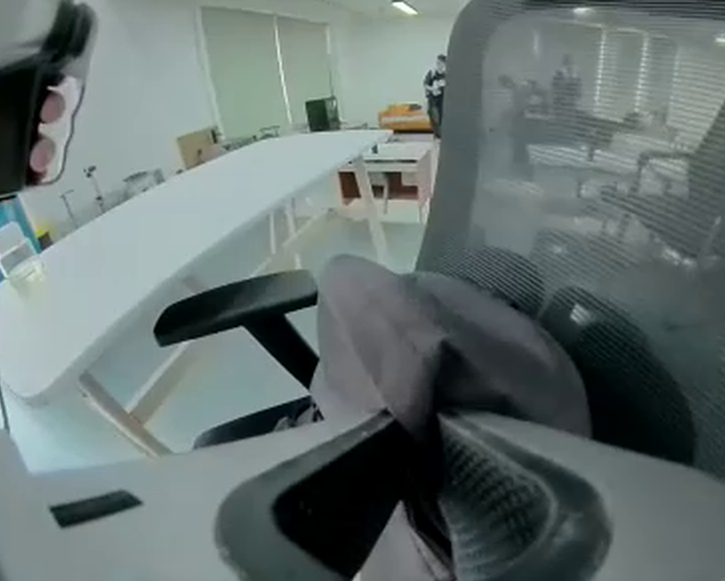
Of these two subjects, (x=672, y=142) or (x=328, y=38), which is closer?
(x=672, y=142)

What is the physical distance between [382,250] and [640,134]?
47.43 inches

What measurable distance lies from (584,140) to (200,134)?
3.94 metres

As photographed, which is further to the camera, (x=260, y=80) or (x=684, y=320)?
(x=260, y=80)

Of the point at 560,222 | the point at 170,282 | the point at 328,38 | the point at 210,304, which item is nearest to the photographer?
the point at 560,222

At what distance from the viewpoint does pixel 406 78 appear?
514.0cm

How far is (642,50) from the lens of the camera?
0.364 feet

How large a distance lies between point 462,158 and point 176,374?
0.75 metres

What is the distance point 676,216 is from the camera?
0.406 ft

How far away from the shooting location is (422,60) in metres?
4.86

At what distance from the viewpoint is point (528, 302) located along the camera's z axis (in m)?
0.25

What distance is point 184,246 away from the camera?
0.41 m

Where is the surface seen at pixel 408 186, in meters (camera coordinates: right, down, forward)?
(0.321, -0.757, 2.098)

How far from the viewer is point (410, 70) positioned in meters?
5.03

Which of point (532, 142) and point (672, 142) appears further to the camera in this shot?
point (532, 142)

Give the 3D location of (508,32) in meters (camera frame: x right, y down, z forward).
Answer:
(0.131, -0.250, 0.207)

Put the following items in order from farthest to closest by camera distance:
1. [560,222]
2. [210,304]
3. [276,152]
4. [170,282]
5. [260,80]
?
[260,80] → [276,152] → [210,304] → [170,282] → [560,222]

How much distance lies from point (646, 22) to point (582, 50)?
0.06 meters

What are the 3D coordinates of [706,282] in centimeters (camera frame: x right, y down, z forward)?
(20.1, 0.1, 10.9)

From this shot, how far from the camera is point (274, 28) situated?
11.900ft

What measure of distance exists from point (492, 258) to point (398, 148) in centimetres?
196.7

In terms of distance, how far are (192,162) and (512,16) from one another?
374.0 cm

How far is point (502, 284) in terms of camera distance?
0.27 metres
